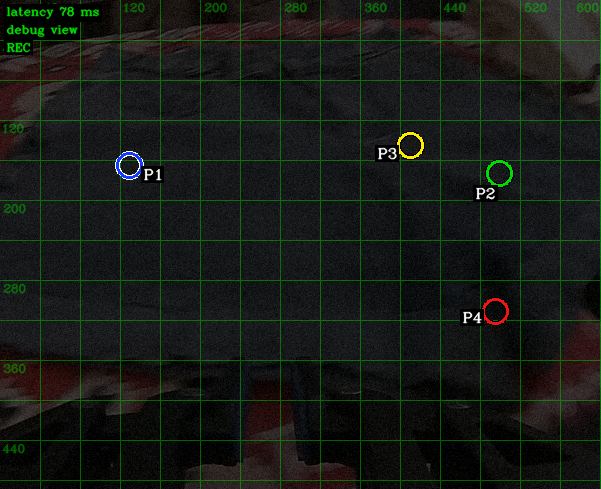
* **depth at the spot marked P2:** 0.304 meters.
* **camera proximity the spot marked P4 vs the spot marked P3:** The spot marked P4.
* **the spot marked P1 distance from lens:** 0.267 meters.
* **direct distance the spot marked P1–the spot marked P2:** 0.232 meters.
